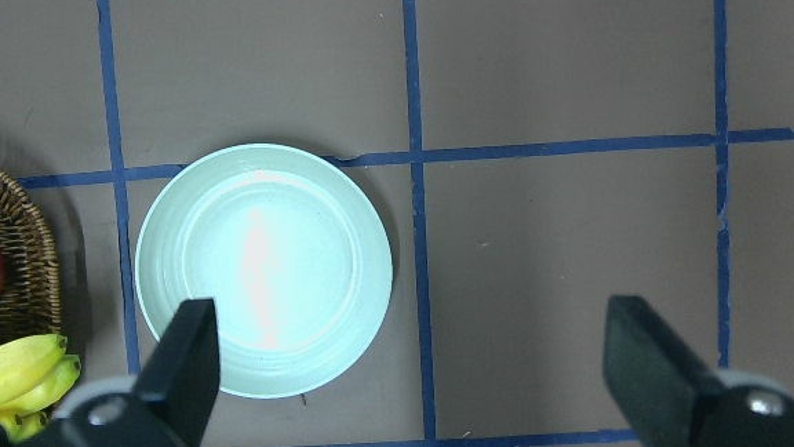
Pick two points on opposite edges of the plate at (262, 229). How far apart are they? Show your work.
Physical size ~ 19.8 cm
Opposite edges: (164, 187), (365, 347)
Size in the image = sqrt((365 - 164)**2 + (347 - 187)**2) = 257 px
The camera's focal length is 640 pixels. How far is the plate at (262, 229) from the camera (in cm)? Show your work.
Depth = focal length * physical size / size in the image = 640 * 19.8 / 257 = 49.3 cm
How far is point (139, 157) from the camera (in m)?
0.514
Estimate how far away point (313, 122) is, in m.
0.510
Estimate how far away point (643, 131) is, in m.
0.505
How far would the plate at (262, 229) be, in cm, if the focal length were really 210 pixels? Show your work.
Depth = focal length * physical size / size in the image = 210 * 19.8 / 257 = 16.2 cm
